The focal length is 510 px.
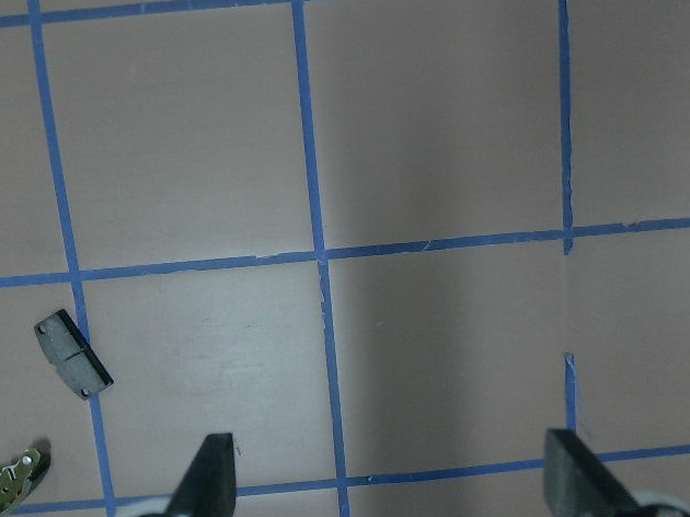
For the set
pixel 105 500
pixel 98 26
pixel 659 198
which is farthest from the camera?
pixel 105 500

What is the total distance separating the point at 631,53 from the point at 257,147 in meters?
0.363

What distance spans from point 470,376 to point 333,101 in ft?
0.994

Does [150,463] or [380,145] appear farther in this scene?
[150,463]

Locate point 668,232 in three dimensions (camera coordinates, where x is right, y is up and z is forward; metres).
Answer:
(0.320, 0.025, 0.499)

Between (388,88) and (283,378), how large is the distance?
301mm

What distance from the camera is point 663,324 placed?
1.680ft

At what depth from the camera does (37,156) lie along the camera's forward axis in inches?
18.85

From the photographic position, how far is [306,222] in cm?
49.2

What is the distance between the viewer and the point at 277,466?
52.5cm

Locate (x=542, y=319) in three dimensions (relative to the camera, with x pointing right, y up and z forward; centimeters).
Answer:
(19.8, -6.1, 50.9)

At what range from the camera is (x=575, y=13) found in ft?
1.541

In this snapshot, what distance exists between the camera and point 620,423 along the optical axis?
1.723ft

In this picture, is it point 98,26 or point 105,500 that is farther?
point 105,500

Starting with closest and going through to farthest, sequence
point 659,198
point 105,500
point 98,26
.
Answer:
1. point 98,26
2. point 659,198
3. point 105,500

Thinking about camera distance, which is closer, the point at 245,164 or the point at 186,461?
the point at 245,164

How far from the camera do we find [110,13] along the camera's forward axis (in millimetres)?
462

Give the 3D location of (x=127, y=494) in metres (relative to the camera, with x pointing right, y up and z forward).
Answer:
(-0.226, -0.245, 0.526)

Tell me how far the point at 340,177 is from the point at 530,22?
0.746ft

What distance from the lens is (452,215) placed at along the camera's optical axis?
19.40 inches

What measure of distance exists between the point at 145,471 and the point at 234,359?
153 mm

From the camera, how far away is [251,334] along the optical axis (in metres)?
0.505

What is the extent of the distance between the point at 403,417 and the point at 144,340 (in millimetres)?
272
